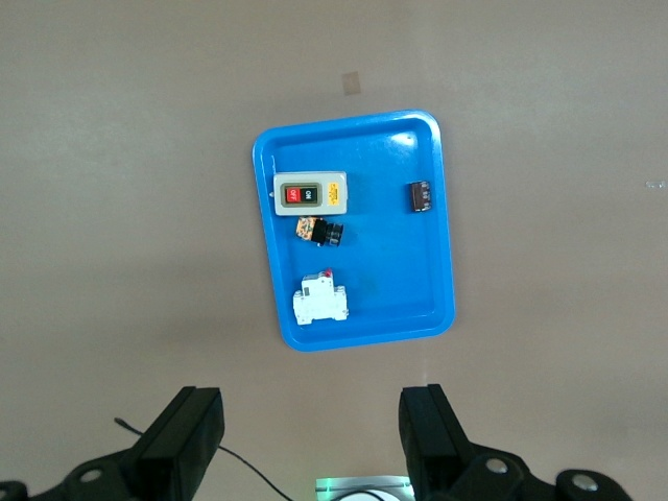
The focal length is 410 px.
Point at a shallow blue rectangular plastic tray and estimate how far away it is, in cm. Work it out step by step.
Pixel: (390, 261)
Opposite edges: (343, 119), (373, 343)
Span in pixels = sqrt((373 - 343)^2 + (343 - 119)^2) = 226 px
Real span: about 33.2 cm
Depth = focal length * real span / span in pixels = 410 * 33.2 / 226 = 60.2 cm
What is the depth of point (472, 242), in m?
0.62
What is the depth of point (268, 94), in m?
0.57
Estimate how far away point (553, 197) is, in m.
0.60
